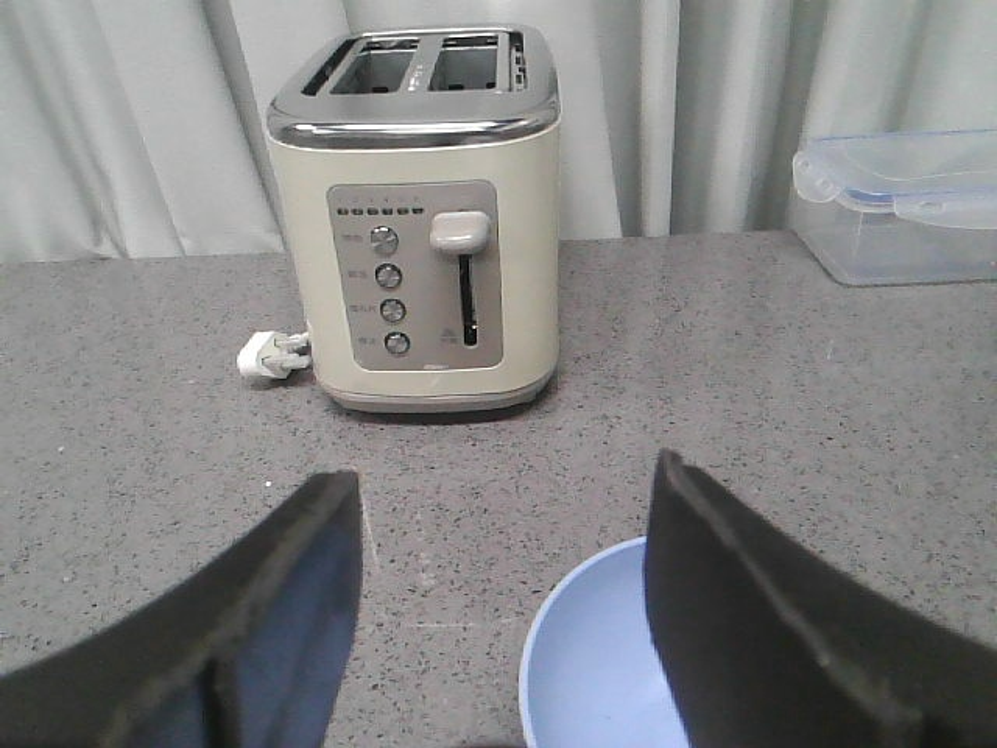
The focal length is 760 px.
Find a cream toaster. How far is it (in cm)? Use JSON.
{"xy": [413, 139], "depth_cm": 35.7}
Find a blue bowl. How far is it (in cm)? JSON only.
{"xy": [594, 686], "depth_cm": 29.2}
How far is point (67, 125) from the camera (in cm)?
62.7
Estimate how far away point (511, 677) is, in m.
0.32
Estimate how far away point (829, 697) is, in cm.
6.7
